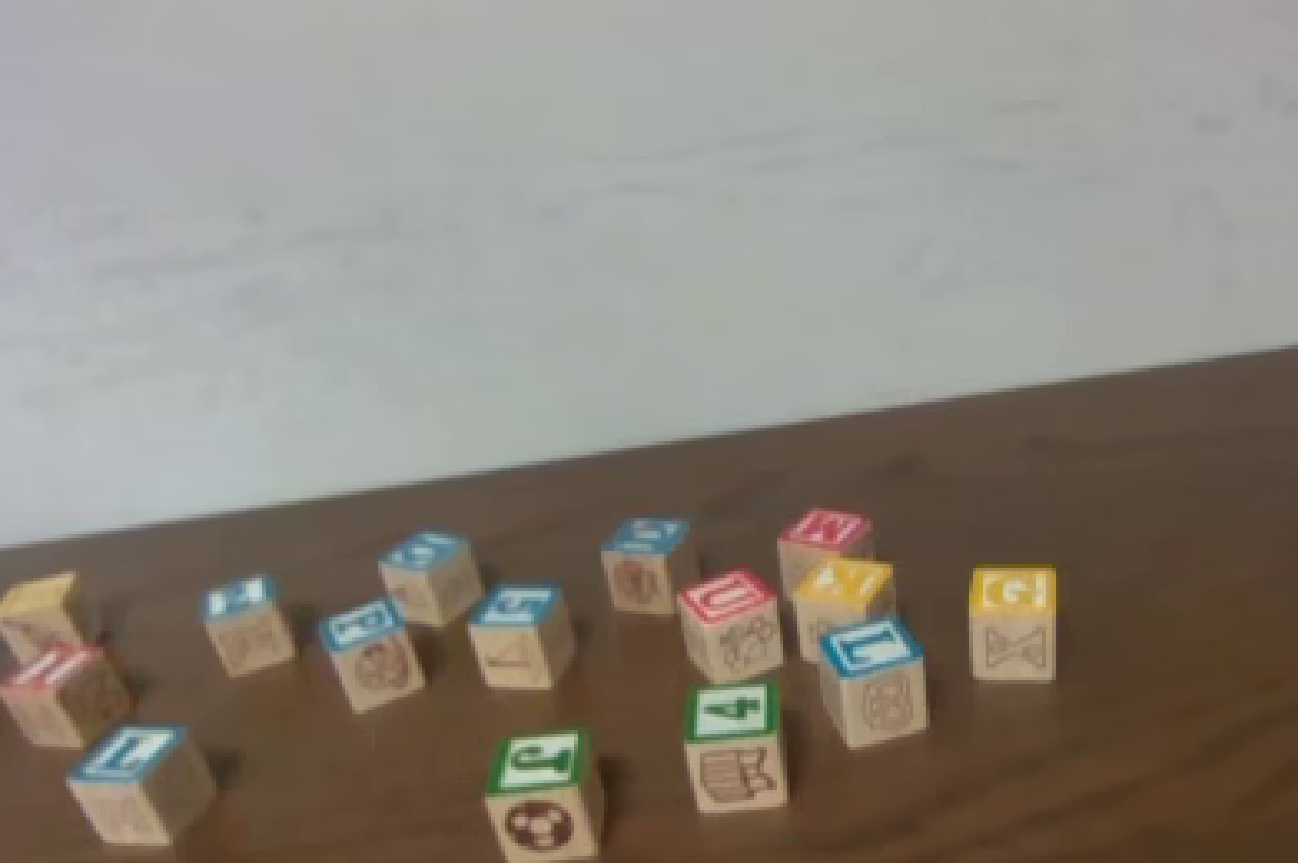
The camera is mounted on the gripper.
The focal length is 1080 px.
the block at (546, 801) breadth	1.4 in.
